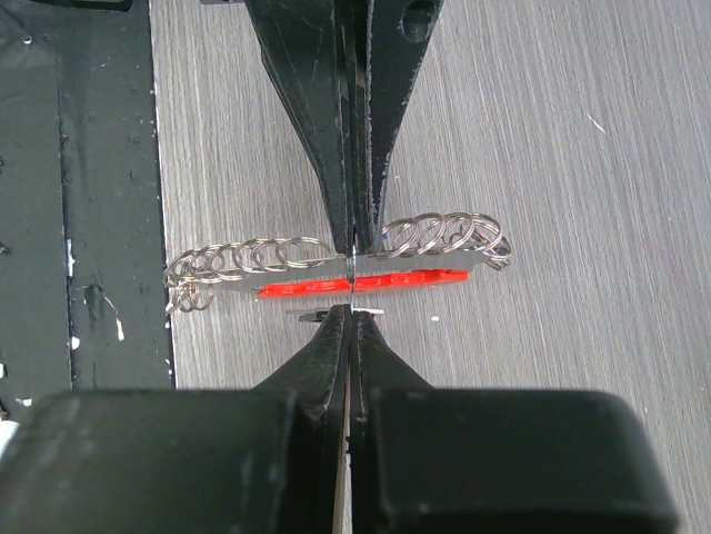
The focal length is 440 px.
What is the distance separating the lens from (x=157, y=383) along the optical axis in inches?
11.21

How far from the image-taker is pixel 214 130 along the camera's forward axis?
315 millimetres

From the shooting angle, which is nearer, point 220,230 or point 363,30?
point 363,30

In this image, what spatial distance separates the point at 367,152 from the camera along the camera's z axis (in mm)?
120

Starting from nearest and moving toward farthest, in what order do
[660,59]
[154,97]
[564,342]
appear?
1. [154,97]
2. [564,342]
3. [660,59]

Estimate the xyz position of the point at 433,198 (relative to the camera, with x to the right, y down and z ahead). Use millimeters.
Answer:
(61, -54, 347)

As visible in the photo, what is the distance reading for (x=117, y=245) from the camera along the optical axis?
0.29 m

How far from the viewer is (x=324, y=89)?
106mm

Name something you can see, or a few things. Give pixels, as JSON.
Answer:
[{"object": "thin metal ring", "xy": [351, 278]}]

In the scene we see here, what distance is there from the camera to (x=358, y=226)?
0.463ft

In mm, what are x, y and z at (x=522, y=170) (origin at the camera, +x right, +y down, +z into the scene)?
(141, -81, 370)

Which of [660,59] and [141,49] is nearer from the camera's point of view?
[141,49]

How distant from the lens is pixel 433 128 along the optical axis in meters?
0.35

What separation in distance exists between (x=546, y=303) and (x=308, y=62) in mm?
318

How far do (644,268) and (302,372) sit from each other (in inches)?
15.76

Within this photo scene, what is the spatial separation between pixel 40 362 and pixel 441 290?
10.89 inches

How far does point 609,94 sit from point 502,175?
0.479 feet

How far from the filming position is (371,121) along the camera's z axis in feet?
0.38
